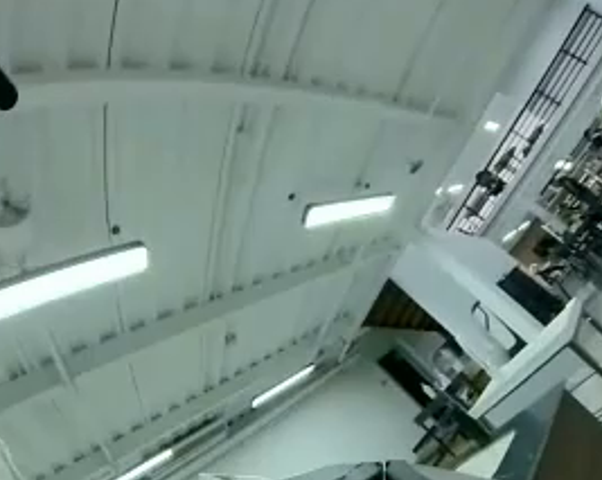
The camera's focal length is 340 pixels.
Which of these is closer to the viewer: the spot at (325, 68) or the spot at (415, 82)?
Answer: spot at (325, 68)
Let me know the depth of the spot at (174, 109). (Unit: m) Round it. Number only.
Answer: 1.8
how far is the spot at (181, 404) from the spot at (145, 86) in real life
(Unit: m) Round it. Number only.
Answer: 3.5
